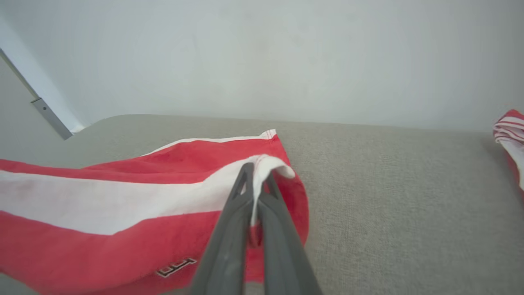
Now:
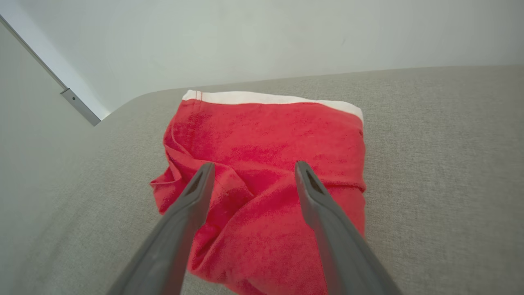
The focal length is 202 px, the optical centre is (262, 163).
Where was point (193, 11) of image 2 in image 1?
[172, 47]
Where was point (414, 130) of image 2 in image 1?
[337, 194]
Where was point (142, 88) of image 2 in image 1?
[117, 107]
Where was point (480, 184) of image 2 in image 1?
[377, 253]
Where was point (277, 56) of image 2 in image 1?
[247, 96]
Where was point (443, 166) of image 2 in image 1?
[352, 233]
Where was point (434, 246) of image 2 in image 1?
out of view
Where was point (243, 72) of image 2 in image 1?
[216, 106]
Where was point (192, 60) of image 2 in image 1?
[168, 89]
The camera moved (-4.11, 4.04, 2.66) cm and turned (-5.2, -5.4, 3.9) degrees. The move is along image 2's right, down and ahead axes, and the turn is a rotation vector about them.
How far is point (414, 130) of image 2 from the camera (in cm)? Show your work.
In image 1: (337, 194)
Lens distortion: small
Corrected for the turn = (337, 194) rotated by (5.2, 5.4, -3.9) degrees = (360, 170)
Parallax in x = 360 - 414 = -54 px
Pixels from centre = 360 - 262 = 98 px
Depth = (focal length × move right - pixels from centre × move ahead) / parallax = (202 × (-4.11) - 98 × 2.66) / (-54) = (-830.22 - 260.68) / (-54) = -1090.9 / (-54) = 20.2 cm
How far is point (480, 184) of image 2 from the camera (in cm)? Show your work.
In image 1: (377, 253)
Lens distortion: too large to triangulate
Estimated depth ≈ 14.2 cm
